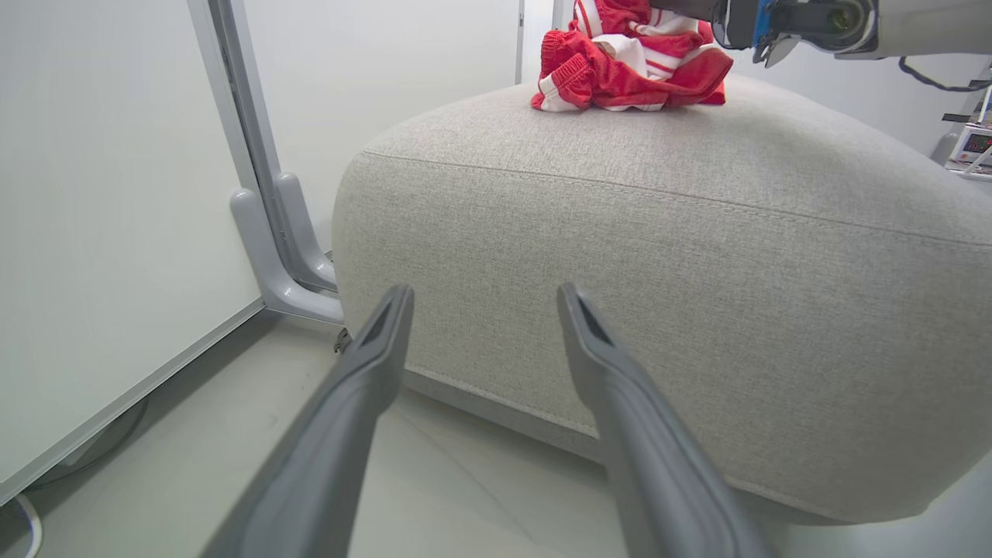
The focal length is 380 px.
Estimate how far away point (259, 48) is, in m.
0.495
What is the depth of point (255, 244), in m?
0.549
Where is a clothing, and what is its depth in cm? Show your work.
Position in the image: (635, 56)
Edges: (542, 55), (728, 55)
Span in pixels = 728 − 542 = 186 px
Real span ≈ 16.1 cm
Depth = focal length × real span ÷ span in pixels = 380 × 16.1 ÷ 186 = 32.9 cm
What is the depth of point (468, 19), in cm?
103.6
